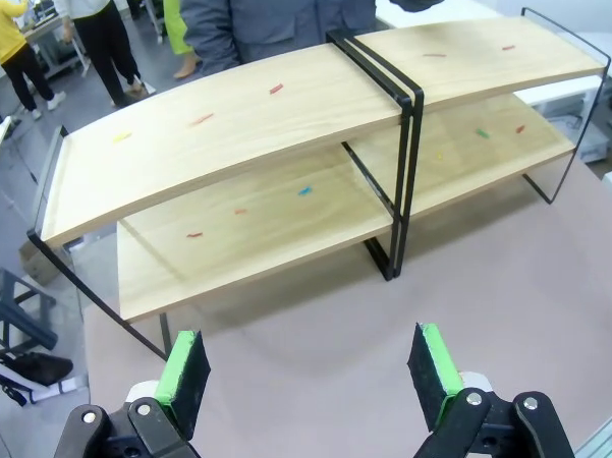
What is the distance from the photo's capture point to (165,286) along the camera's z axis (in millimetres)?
478

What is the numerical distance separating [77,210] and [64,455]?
33.2cm

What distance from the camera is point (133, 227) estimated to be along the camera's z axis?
555mm

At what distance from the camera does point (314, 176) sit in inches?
22.43

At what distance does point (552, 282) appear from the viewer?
57.1 cm

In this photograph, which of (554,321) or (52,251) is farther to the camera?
(554,321)

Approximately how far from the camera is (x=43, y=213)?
0.34 m

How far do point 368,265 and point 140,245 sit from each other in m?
0.39

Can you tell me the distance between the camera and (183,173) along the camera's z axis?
0.34 meters

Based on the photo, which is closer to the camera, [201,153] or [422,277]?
[201,153]

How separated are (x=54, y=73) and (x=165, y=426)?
16.218ft

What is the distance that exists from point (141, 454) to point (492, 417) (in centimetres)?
10.0

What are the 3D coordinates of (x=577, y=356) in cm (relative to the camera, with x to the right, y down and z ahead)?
(46.6, 21.4, 48.2)

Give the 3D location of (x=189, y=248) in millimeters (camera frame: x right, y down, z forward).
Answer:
(-167, 28, 513)

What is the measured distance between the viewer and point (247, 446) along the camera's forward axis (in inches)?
18.85

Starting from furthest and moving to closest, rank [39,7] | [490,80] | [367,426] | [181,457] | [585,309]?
1. [39,7]
2. [585,309]
3. [367,426]
4. [490,80]
5. [181,457]

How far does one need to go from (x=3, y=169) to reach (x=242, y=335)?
343.6 centimetres

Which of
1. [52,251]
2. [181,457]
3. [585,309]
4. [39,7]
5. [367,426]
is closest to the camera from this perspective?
[181,457]

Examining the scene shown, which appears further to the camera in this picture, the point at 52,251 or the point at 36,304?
the point at 36,304

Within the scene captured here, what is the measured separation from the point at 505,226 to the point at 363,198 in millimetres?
337

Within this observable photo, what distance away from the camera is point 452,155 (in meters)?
0.56

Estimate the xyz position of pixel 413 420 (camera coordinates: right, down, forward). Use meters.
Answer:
(0.160, 0.280, 0.475)

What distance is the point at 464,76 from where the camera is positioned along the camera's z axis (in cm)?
39.0
